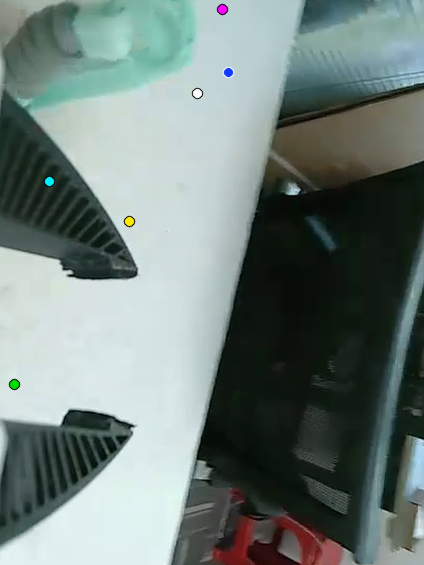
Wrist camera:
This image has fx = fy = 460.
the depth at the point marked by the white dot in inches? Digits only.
18.4
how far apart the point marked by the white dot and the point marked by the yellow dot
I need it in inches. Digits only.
6.0
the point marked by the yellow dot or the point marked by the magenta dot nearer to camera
point marked by the yellow dot
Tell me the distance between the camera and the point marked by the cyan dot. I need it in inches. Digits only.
3.8
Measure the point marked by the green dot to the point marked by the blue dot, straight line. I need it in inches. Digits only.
14.7
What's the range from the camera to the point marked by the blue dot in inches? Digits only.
19.7
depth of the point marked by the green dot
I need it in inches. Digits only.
13.7
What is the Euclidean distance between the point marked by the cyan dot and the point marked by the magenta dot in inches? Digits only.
18.4
